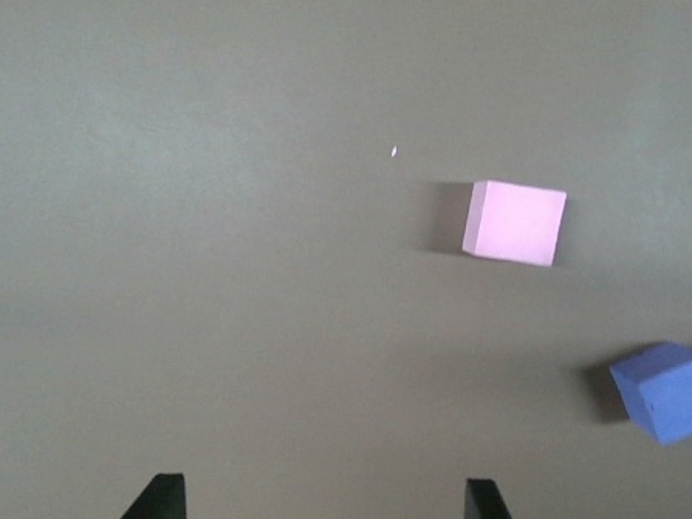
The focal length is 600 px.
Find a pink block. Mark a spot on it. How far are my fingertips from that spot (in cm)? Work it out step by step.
Where the fingertips would meet: pixel (324, 518), depth ≈ 16.4 cm
Pink block: pixel (514, 219), depth ≈ 47.0 cm
Ahead = object depth - fingertip depth = 47.0 - 16.4 = 30.6 cm
Right of the fingertips ≈ 12.9 cm
Down from the fingertips ≈ -11.9 cm
Straight-line distance = √(ahead² + right² + down²) = √(30.6² + 12.9² + (-11.9)²) = 35.3 cm
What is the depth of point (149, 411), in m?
0.55
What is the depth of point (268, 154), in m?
0.52
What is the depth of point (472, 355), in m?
0.55
